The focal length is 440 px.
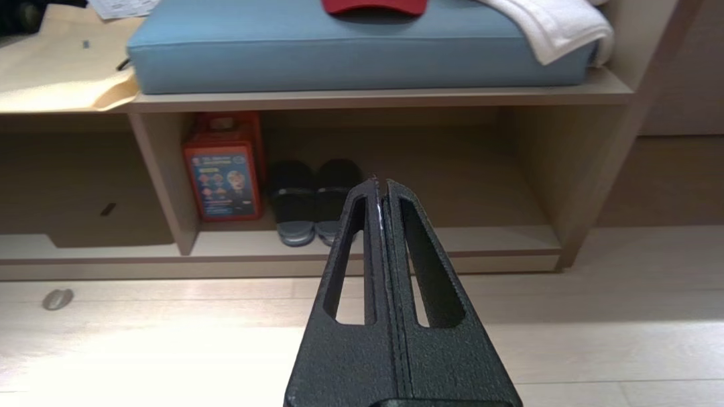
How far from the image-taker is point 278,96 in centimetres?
68.8

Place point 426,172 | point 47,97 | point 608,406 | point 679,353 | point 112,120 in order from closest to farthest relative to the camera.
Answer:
point 47,97 < point 608,406 < point 679,353 < point 426,172 < point 112,120

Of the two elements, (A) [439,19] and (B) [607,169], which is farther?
(B) [607,169]

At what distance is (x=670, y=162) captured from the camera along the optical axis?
1271 mm

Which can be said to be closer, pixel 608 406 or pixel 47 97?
pixel 47 97

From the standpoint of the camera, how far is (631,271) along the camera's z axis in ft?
3.24

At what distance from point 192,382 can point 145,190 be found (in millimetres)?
509

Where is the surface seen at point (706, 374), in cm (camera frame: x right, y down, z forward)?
(62.7, 31.3, 81.1)

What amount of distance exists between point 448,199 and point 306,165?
0.36 metres

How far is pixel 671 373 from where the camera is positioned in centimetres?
80.9

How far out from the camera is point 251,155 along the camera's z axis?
0.88 metres

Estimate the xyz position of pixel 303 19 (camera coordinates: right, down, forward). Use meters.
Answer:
(-0.091, -0.284, 0.675)

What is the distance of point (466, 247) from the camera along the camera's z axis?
3.068 ft

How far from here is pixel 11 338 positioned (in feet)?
2.69

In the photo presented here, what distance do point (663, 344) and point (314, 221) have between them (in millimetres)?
726

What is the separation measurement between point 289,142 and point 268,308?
502 millimetres

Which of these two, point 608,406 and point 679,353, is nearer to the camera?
point 608,406

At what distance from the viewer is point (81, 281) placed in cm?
93.0

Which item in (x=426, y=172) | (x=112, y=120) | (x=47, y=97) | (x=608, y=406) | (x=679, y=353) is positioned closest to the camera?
(x=47, y=97)

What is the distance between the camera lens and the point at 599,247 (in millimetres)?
1041

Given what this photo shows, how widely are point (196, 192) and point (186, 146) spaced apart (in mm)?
108

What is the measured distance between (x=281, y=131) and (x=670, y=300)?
102.1cm

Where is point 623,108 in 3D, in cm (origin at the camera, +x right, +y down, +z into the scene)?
(42.8, -15.6, 73.3)
